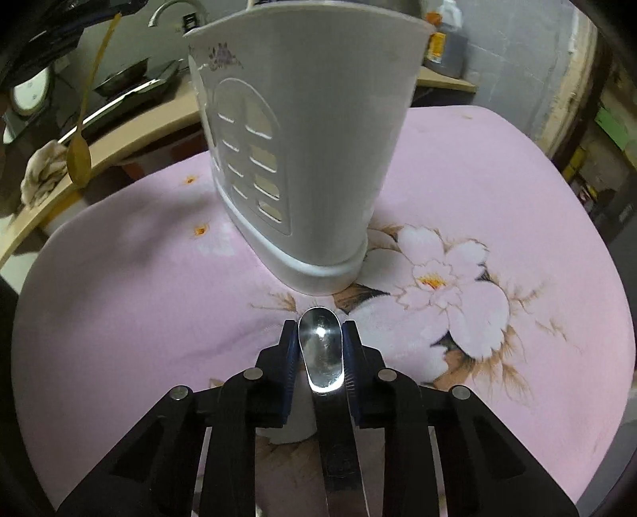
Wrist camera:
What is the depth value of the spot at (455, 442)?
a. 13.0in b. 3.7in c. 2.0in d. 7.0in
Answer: c.
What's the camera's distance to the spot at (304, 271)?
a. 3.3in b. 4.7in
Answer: b.
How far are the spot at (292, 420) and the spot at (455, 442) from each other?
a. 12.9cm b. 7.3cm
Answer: b.
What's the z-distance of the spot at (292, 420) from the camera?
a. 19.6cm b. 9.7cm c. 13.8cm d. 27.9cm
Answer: b.
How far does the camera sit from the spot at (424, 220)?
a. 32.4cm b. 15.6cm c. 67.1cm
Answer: b.
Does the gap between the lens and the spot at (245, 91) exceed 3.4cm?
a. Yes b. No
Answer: a.
